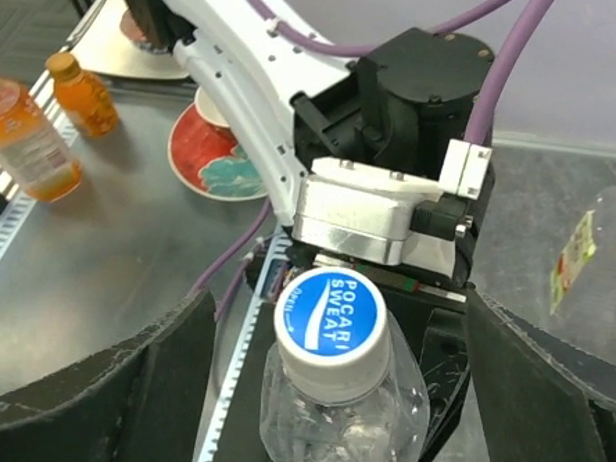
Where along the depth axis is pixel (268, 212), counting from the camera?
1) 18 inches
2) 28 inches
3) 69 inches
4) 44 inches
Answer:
2
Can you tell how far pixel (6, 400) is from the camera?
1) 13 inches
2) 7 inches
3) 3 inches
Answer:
3
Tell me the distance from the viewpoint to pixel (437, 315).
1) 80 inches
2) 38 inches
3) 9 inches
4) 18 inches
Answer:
3
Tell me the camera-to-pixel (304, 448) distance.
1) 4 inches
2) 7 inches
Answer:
2
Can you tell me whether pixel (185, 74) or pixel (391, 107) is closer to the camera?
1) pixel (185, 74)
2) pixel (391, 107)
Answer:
2
